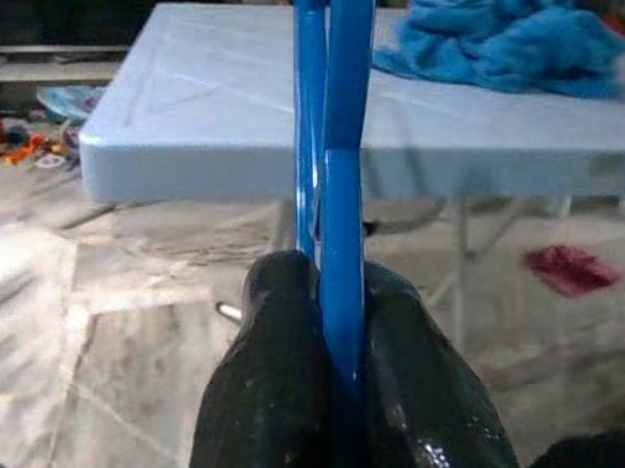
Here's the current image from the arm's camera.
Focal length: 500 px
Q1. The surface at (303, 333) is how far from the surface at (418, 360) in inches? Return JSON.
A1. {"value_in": 0.6}

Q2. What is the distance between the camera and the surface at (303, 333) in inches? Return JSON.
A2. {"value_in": 2.7}

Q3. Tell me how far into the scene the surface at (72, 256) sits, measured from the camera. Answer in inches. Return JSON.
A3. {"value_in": 54.0}

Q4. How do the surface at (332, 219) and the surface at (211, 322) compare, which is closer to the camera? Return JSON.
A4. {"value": "surface at (332, 219)"}

